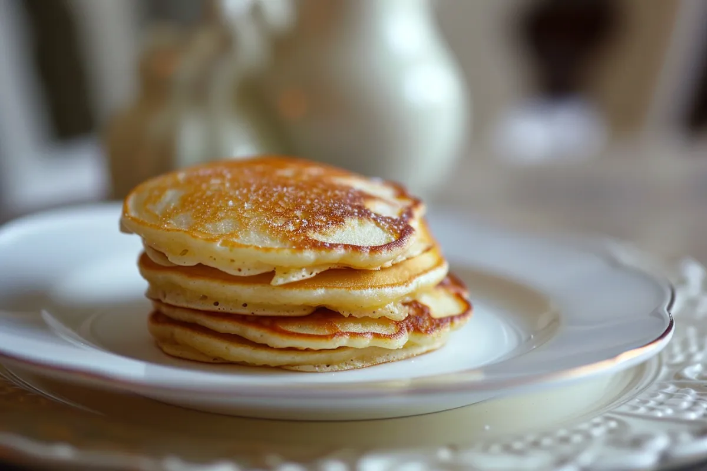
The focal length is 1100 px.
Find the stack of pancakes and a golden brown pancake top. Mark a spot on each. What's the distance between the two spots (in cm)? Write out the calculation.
Stack of pancakes: at (290, 266), depth ≈ 32.9 cm
Golden brown pancake top: at (268, 202), depth ≈ 35.0 cm
Offset across the image ≈ 2.2 cm
Depth offset = 35.0 - 32.9 = 2.1 cm
Total distance = √(offset across the image² + depth offset²) = √(2.2² + 2.1²) = 3.0 cm
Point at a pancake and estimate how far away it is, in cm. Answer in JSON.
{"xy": [340, 327], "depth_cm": 33.7}
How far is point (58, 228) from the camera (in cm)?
42.7
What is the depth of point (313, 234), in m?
0.335
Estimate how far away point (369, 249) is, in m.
0.335
